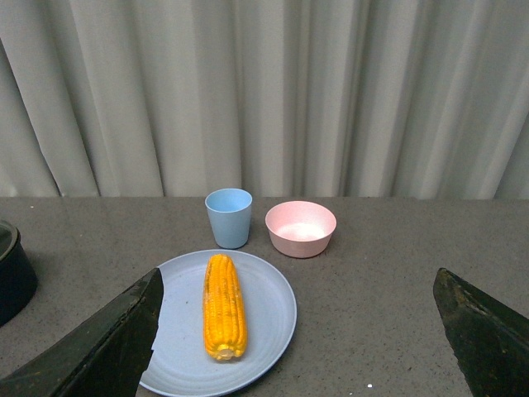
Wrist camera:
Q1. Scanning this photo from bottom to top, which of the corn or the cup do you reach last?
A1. The cup.

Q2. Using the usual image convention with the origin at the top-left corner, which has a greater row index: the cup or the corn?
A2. The corn.

